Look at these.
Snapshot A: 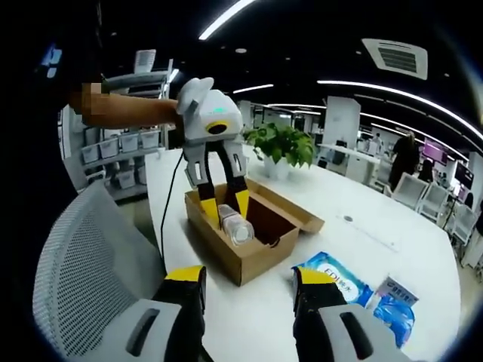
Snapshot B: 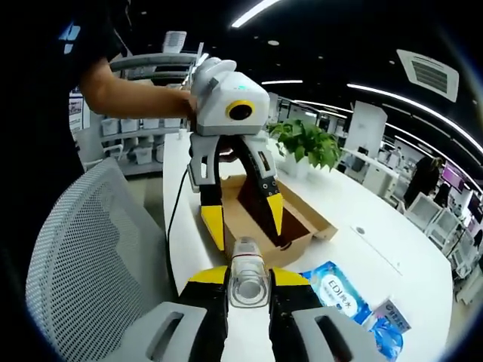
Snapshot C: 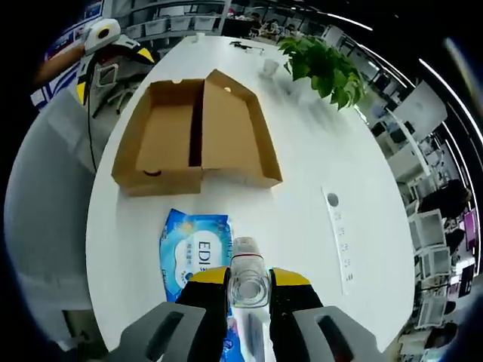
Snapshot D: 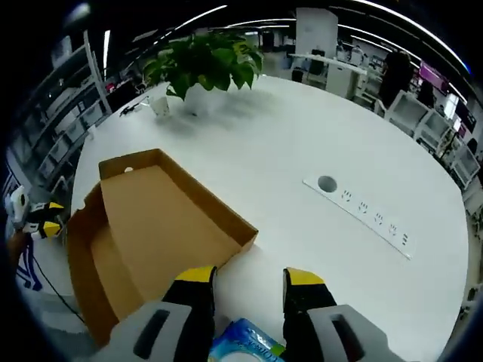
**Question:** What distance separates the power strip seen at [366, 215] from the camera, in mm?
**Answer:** 239 millimetres

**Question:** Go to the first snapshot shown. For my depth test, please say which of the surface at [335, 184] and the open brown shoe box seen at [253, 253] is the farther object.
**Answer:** the surface at [335, 184]

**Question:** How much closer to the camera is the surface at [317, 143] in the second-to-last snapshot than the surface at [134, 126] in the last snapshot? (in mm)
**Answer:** 83 millimetres

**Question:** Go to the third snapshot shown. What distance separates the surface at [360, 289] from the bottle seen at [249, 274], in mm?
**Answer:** 430 millimetres

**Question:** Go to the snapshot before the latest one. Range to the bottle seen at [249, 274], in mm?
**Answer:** 93 millimetres

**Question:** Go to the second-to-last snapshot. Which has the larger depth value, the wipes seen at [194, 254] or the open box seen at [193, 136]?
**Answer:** the open box

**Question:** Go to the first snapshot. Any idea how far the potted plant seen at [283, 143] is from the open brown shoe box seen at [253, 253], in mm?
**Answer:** 605 millimetres

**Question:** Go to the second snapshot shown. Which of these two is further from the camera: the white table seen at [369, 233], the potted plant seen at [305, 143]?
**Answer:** the potted plant

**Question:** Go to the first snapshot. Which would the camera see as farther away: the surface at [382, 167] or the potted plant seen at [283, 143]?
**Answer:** the surface at [382, 167]

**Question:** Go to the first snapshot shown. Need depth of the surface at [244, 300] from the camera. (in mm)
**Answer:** 250 millimetres

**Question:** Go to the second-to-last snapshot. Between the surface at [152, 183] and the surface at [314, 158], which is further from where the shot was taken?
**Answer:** the surface at [314, 158]

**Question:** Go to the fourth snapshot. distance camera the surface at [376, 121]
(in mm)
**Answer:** 453 millimetres

